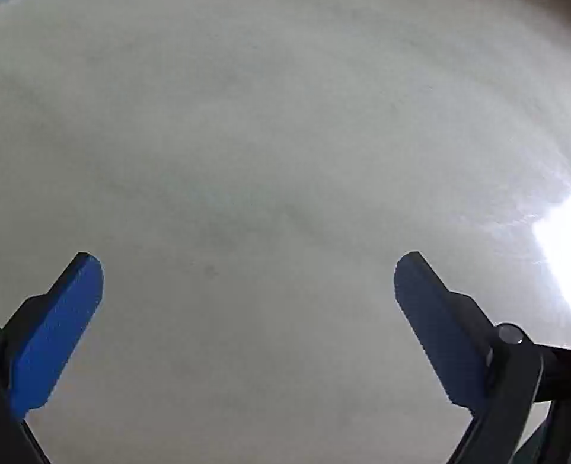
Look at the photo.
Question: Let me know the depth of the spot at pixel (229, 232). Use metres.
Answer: Roughly 0.211 metres

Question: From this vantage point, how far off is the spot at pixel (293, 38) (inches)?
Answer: Roughly 10.1 inches

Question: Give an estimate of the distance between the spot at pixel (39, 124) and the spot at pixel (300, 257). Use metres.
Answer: Roughly 0.205 metres

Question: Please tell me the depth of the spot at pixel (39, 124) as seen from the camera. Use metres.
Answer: Roughly 0.214 metres

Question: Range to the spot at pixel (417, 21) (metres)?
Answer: Roughly 0.282 metres

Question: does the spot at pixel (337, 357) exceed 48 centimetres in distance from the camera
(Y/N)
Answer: N

